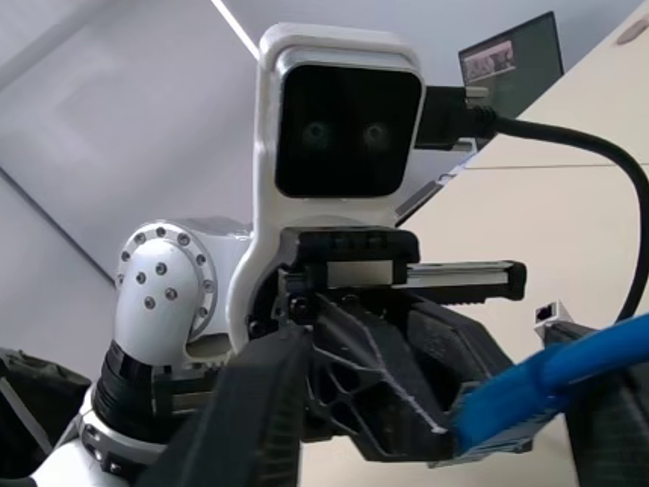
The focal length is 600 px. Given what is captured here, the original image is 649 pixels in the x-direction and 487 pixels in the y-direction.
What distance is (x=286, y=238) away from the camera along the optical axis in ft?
0.568

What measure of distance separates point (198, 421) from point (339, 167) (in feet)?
0.357

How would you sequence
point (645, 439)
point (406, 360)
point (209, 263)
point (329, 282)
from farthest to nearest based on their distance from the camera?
point (209, 263)
point (329, 282)
point (406, 360)
point (645, 439)

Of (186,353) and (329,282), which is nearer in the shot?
(329,282)

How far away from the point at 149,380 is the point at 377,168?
0.164m

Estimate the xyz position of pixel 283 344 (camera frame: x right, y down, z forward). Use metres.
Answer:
(-0.006, 0.015, 0.088)

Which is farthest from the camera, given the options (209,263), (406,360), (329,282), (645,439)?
(209,263)

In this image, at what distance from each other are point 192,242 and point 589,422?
20.6 cm

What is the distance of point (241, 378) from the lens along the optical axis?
0.079 meters

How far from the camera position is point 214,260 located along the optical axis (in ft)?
0.846

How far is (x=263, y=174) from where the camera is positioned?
170 millimetres

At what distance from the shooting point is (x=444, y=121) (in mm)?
187

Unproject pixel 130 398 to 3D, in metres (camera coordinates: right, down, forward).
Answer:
(-0.091, 0.074, 0.285)

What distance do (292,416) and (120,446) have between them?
25.0 cm

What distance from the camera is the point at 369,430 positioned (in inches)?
4.16

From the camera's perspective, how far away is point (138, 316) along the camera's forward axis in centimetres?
26.4

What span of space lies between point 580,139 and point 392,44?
0.086 metres

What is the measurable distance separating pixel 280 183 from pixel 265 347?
89 mm

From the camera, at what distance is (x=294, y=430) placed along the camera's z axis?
77 mm

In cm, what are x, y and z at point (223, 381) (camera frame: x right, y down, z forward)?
(-1.3, 1.9, 8.0)

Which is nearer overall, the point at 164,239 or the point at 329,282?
the point at 329,282

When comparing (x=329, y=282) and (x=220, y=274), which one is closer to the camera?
(x=329, y=282)

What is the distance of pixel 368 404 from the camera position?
106 millimetres
